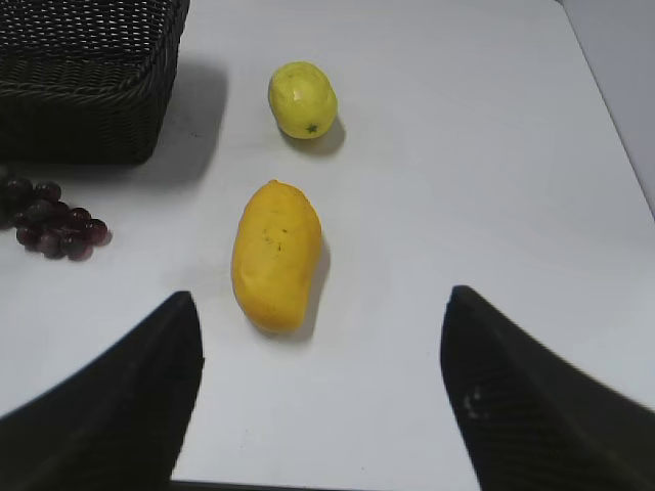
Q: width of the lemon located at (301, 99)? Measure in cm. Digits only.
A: 6
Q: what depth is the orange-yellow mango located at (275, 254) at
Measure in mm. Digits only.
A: 315
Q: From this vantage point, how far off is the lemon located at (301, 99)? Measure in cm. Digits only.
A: 40
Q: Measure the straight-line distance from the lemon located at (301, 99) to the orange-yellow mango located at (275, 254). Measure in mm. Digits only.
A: 148
